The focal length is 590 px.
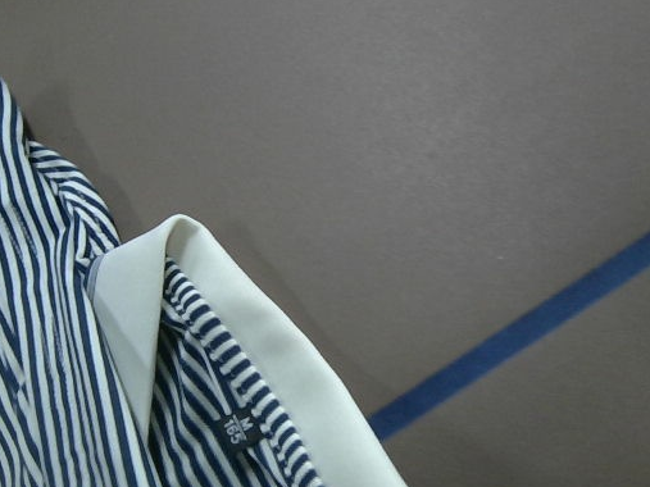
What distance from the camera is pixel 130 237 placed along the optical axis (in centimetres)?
27.1

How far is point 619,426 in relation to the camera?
18.3 centimetres

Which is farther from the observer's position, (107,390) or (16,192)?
(16,192)

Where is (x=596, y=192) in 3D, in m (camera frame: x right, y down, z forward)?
(0.099, -0.019, 0.214)

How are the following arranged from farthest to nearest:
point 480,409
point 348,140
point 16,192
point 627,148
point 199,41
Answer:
point 199,41 → point 16,192 → point 348,140 → point 627,148 → point 480,409

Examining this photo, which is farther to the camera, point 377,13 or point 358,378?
point 377,13

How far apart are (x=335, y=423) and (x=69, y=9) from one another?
29.2cm

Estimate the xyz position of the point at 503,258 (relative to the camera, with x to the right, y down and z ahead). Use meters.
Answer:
(0.065, 0.005, 0.215)

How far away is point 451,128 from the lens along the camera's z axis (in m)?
0.242

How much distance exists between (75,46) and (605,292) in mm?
295

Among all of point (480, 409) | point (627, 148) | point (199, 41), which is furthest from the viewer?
point (199, 41)

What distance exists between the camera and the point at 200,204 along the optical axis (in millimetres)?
266

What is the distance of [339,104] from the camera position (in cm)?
26.4

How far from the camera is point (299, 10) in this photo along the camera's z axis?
0.293m

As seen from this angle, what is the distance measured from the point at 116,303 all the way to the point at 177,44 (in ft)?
0.494

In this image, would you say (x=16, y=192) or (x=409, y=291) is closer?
(x=409, y=291)

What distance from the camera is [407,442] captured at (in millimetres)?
198

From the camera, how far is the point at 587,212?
21.2 cm

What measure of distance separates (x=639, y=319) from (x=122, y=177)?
228 millimetres

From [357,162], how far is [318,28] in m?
0.078

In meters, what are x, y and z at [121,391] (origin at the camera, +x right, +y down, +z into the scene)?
(-0.072, 0.052, 0.211)

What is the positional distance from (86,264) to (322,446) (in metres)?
0.128

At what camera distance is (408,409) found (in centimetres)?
20.3
